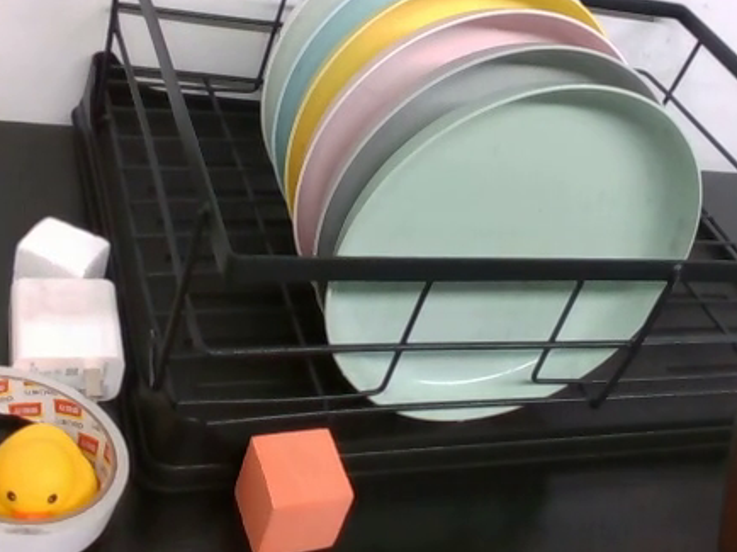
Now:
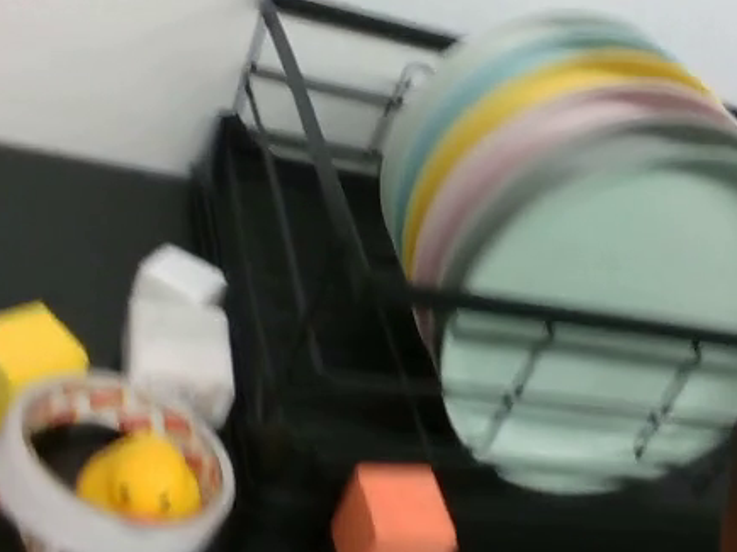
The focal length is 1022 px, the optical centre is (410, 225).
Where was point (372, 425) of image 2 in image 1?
[271, 377]
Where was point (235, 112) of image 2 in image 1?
[108, 55]
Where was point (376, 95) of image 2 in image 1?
[258, 22]
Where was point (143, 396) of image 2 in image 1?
[29, 382]
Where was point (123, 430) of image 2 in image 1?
[14, 414]
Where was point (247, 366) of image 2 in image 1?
[137, 333]
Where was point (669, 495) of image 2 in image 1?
[569, 406]
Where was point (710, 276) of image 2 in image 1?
[592, 199]
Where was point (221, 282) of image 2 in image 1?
[104, 250]
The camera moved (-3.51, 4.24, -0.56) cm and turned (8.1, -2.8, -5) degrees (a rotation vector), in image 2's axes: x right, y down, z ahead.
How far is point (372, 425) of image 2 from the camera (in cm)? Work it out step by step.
Match in image 1: (271, 377)
Lens distortion: small
With the camera's turn undone = (271, 377) rotated by (-8.1, 2.8, 5) degrees = (299, 516)
Shift in y = 516 - 425 = 91 px
Pixels from centre = 516 - 225 = 291 px
Depth = (focal length · move down - pixels from centre · move ahead) / shift = (1022 · 4.24 - 291 · (-0.56)) / 91 = (4333.28 - (-162.96)) / 91 = 4496.24 / 91 = 49.4 cm
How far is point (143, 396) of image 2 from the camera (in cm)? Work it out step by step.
Match in image 1: (29, 382)
Lens distortion: small
With the camera's turn undone = (29, 382) rotated by (-8.1, 2.8, 5) degrees = (56, 497)
Shift in y = 497 - 396 = 101 px
Pixels from centre = 497 - 225 = 272 px
Depth = (focal length · move down - pixels from centre · move ahead) / shift = (1022 · 4.24 - 272 · (-0.56)) / 101 = (4333.28 - (-152.32)) / 101 = 4485.6 / 101 = 44.4 cm
